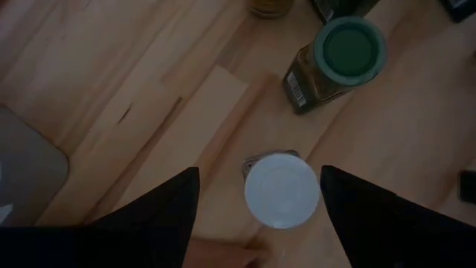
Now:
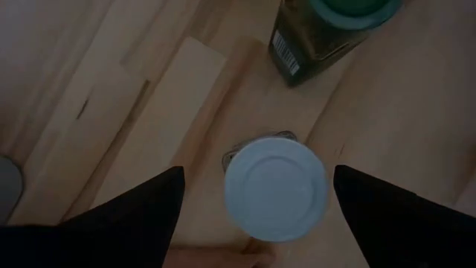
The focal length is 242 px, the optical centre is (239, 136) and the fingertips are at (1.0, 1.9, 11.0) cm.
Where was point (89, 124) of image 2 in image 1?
[128, 128]
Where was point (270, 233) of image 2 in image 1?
[276, 220]
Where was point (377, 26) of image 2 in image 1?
[361, 84]
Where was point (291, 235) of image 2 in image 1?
[292, 224]
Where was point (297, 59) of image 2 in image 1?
[304, 96]
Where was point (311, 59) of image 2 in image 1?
[315, 98]
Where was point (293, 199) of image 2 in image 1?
[294, 198]
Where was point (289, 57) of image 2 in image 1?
[299, 93]
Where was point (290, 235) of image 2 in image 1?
[291, 224]
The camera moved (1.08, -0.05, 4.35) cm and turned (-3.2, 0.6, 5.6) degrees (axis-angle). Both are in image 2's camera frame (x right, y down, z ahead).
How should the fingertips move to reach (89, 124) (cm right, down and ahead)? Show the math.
Match in image 1: (128, 128)
Lens distortion: small
Corrected for the turn = (128, 128) rotated by (3.2, -0.6, -5.6) degrees = (124, 125)
Disparity in x = 124 − 89 = 35 px
Pixels from centre = 124 − 239 = -115 px
Depth = (focal length × move right − pixels from centre × move ahead) ÷ disparity = (242 × 1.08 − (-115) × 4.35) ÷ 35 = (261.36 − (-500.25)) ÷ 35 = 761.61 ÷ 35 = 21.8 cm
Right of the camera ≈ -13.7 cm
Down from the camera ≈ -1.0 cm
From the fingertips = (right, down, depth) − fingertips = (-13.7, -1.0, 21.8) − (1.0, 1.9, 11.0) = (-14.7, -2.9, 10.8) cm
Is that point where the fingertips would close? no
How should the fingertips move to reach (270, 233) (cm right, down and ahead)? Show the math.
Match in image 1: (276, 220)
Lens distortion: small
Corrected for the turn = (276, 220) rotated by (3.2, -0.6, -5.6) degrees = (280, 201)
Disparity in y = 201 − 233 = -32 px
Pixels from centre = 201 − 136 = 65 px
Depth = (focal length × move down − pixels from centre × move ahead) ÷ disparity = (242 × (-0.05) − 65 × 4.35) ÷ (-32) = (-12.1 − 282.75) ÷ (-32) = -294.85 ÷ (-32) = 9.2 cm
Right of the camera = (x − centre x) × depth ÷ focal length = (270 − 239) × 9.2 ÷ 242 = 1.2 cm
Down from the camera = (y − centre y) × depth ÷ focal length = (233 − 136) × 9.2 ÷ 242 = 3.7 cm
From the fingertips = (right, down, depth) − fingertips = (1.2, 3.7, 9.2) − (1.0, 1.9, 11.0) = (0.2, 1.8, -1.8) cm
Is that point where the fingertips would close? maybe
